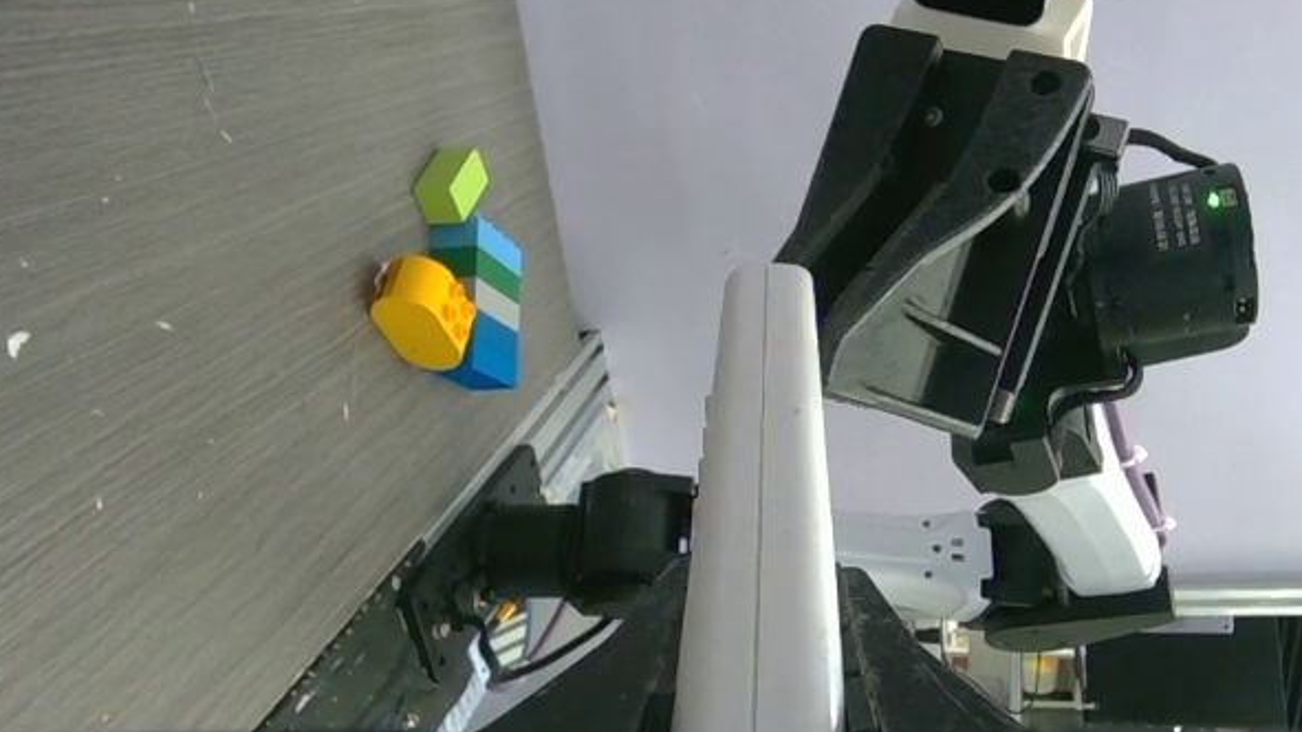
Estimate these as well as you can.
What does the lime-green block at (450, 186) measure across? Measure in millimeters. around 44 millimeters
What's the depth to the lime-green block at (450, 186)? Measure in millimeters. around 572 millimeters
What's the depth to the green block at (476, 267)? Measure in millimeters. around 584 millimeters
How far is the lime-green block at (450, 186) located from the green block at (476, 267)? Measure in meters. around 0.050 meters
